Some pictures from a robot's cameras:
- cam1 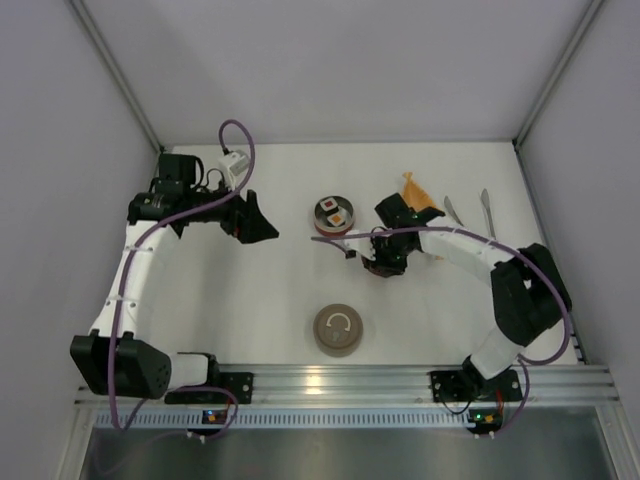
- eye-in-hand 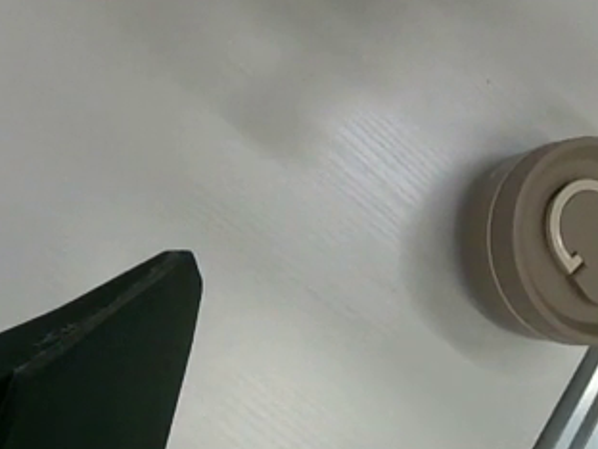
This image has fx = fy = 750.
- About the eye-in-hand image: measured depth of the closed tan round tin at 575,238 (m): 0.389
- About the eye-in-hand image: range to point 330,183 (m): 0.418
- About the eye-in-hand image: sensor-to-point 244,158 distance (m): 0.405
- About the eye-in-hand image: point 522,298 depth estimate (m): 0.383
